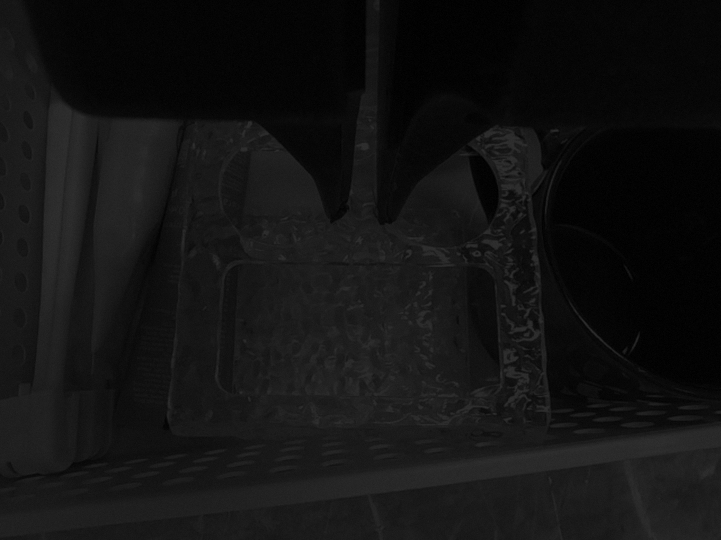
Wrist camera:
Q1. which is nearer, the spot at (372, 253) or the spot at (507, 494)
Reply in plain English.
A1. Measured from the camera, the closer of the spot at (372, 253) and the spot at (507, 494) is the spot at (372, 253).

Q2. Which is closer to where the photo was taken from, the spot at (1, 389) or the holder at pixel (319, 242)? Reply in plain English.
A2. Of the spot at (1, 389) and the holder at pixel (319, 242), nearest the camera position is the holder at pixel (319, 242).

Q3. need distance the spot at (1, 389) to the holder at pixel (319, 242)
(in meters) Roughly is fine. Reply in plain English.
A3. The distance of the spot at (1, 389) from the holder at pixel (319, 242) is about 0.13m.

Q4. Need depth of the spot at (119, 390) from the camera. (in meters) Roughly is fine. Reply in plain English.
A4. The camera sees the spot at (119, 390) at a depth of 0.20m.

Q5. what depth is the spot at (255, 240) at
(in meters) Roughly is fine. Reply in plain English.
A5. The spot at (255, 240) appears at a camera distance of 0.14m.

